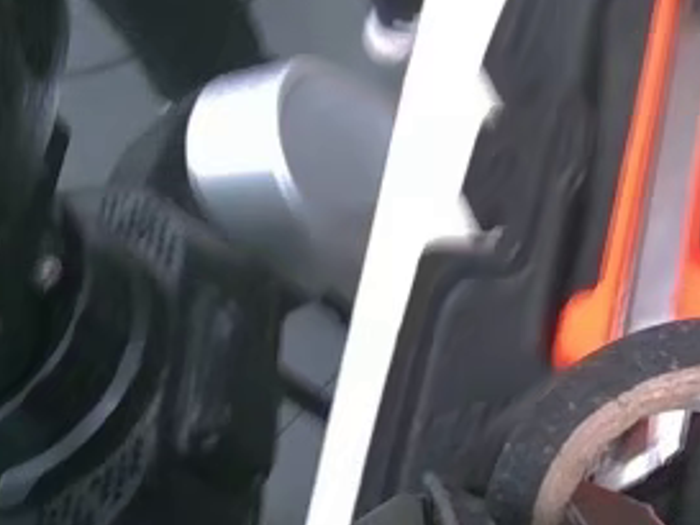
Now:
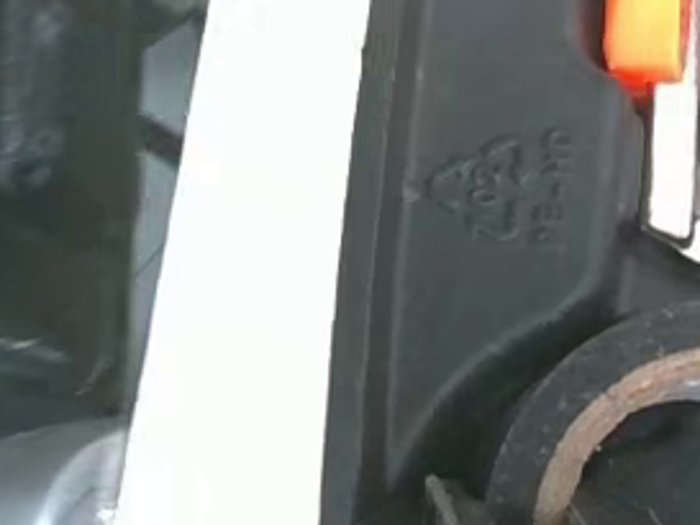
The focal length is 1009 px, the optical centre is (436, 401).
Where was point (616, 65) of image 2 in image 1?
[561, 356]
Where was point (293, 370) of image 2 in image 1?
out of view
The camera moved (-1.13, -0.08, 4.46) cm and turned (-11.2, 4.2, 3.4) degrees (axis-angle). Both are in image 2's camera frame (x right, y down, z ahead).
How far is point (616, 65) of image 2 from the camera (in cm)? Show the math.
Same point in image 1: (561, 356)
Lens distortion: small
Corrected for the turn = (561, 356) rotated by (11.2, -4.2, -3.4) degrees = (480, 150)
Shift in x = 480 - 616 = -136 px
Pixels from centre = 480 - 436 = 44 px
Depth = (focal length × move right - pixels from centre × move ahead) / shift = (1009 × (-1.13) - 44 × 4.46) / (-136) = (-1140.17 - 196.24) / (-136) = -1336.41 / (-136) = 9.8 cm
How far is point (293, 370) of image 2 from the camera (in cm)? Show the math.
Same point in image 1: out of view, so can't triangulate
Estimated depth ≈ 12.6 cm
